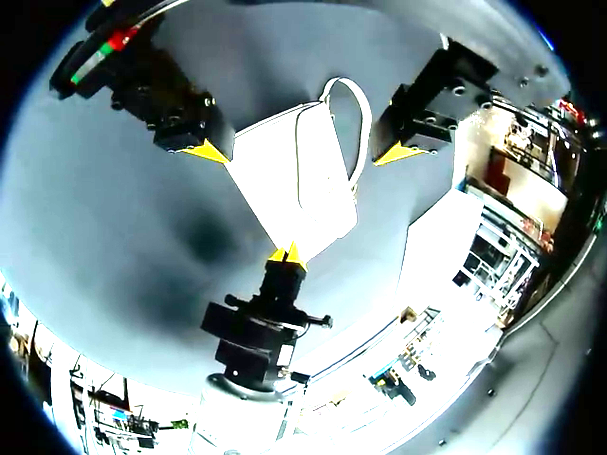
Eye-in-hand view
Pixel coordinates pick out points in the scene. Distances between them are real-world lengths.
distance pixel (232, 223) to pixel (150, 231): 12.8 centimetres
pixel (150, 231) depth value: 22.3 centimetres
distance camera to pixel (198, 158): 21.4 centimetres
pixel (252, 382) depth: 15.5 centimetres
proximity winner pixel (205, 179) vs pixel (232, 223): pixel (205, 179)
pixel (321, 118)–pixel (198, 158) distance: 15.6 centimetres
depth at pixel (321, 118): 20.6 centimetres
